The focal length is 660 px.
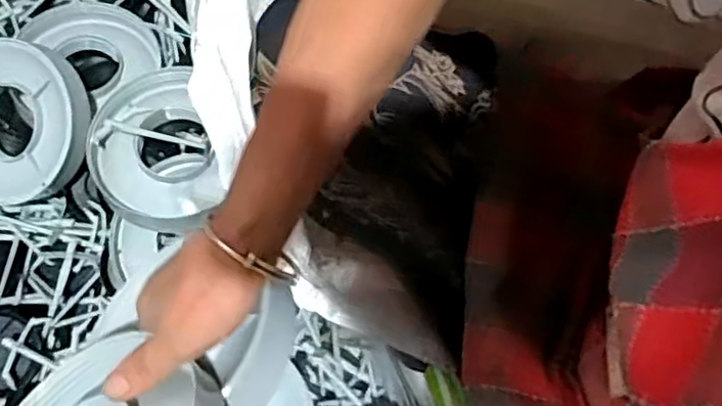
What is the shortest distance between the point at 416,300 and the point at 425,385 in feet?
0.203

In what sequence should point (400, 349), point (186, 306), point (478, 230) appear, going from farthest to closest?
point (400, 349), point (478, 230), point (186, 306)

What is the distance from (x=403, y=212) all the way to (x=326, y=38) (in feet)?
0.531

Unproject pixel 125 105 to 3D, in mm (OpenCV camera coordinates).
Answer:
(-223, -91, 595)

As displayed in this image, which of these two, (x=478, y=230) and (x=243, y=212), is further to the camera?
(x=478, y=230)

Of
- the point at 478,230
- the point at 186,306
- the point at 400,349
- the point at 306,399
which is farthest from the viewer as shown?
the point at 306,399

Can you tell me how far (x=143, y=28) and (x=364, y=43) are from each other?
0.429 meters

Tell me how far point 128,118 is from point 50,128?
0.240 feet

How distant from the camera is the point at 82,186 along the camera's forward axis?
62.0cm

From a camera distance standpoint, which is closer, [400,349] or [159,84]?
[400,349]

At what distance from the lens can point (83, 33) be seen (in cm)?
67.7

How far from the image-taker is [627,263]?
32.1 centimetres

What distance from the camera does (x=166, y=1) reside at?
70.3 cm

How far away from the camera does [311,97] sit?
0.347 metres

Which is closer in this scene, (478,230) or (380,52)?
(380,52)

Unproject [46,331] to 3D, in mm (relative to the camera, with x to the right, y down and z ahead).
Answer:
(-297, 123, 597)

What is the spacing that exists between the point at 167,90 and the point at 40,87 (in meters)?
0.118

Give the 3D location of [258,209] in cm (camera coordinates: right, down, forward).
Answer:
(-5.5, 0.3, 34.7)

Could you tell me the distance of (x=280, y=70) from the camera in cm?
34.1

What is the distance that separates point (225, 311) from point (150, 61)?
45.0cm

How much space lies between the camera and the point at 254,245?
347 millimetres

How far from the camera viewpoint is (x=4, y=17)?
683mm

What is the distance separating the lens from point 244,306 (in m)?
0.346
